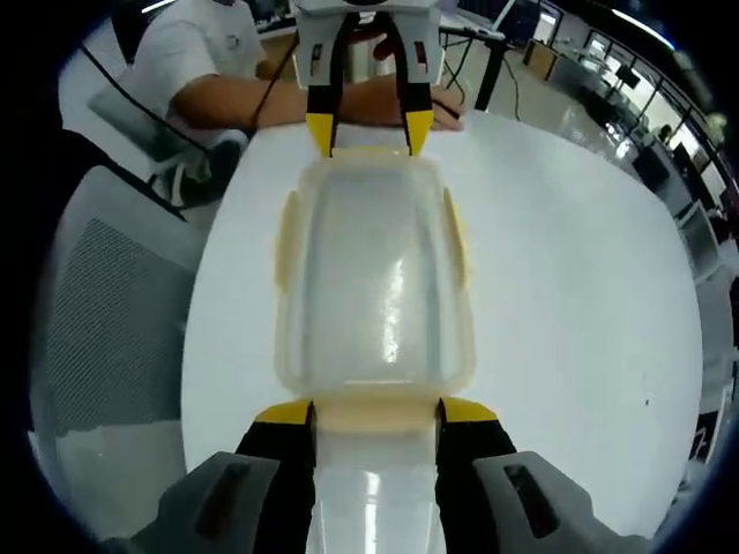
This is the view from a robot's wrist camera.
In terms of depth, which comes first from the camera: the spot at pixel <254, 390> or the spot at pixel <240, 120>? Answer in a sentence.

Comparing how far the spot at pixel <254, 390> and the spot at pixel <240, 120> are from the camera, the nearer is the spot at pixel <254, 390>.

closer to camera: the spot at pixel <472, 117> or the spot at pixel <178, 380>? Answer in a sentence.

Comparing the spot at pixel <472, 117> with the spot at pixel <178, 380>, the nearer to the camera is the spot at pixel <178, 380>.

Say whether the spot at pixel <218, 394> is located less than 70 mm from the camera that shot this. Yes or no?

no

From the camera, how far is the spot at pixel <296, 130>? Use millimetres. Answer in a sentence.

The spot at pixel <296, 130> lies at roughly 284 mm from the camera.

What's the distance from my viewpoint to the spot at pixel <408, 319>? Use millimetres. Answer in a sentence.

In camera coordinates, the spot at pixel <408, 319> has a depth of 167 mm.

Can you estimate how far the spot at pixel <296, 130> is from the spot at pixel <240, 120>? Use millimetres. Answer in a sentence.

The 3D distance between the spot at pixel <240, 120> and the spot at pixel <296, 130> comes to 109 mm.

